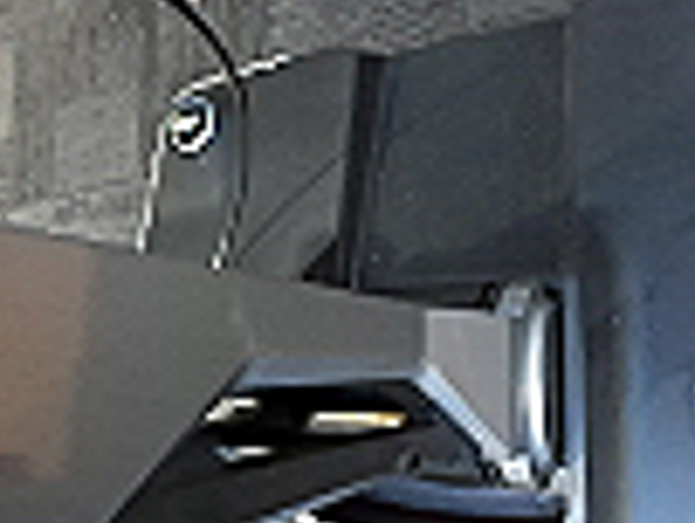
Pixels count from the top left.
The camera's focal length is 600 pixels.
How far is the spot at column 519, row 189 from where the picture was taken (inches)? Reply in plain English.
From the viewpoint of this photo, the spot at column 519, row 189 is 18.3 in away.
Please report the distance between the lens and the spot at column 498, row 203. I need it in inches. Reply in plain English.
From the viewpoint of this photo, the spot at column 498, row 203 is 18.5 in away.
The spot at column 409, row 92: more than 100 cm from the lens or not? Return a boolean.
False
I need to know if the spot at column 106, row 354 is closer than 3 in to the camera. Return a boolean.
False
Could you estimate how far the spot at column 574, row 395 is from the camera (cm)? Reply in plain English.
From the lens, the spot at column 574, row 395 is about 34.4 cm away.
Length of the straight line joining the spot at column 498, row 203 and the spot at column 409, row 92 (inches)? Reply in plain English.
Measured point to point, the spot at column 498, row 203 and the spot at column 409, row 92 are 6.1 in apart.
